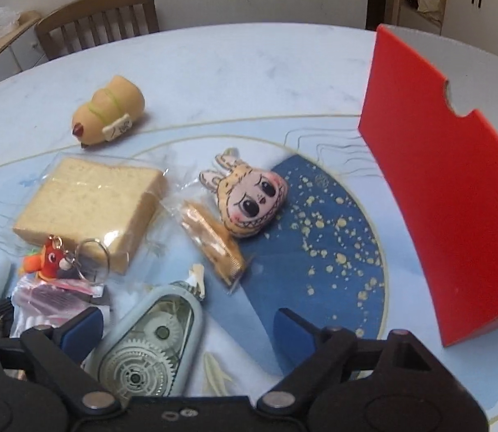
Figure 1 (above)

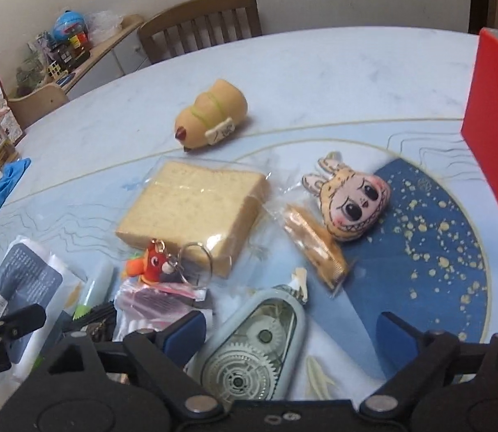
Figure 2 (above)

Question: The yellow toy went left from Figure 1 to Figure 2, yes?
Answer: No

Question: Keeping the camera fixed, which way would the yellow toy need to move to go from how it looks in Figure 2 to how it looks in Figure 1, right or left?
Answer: Left

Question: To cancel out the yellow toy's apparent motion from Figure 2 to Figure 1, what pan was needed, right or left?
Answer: Left

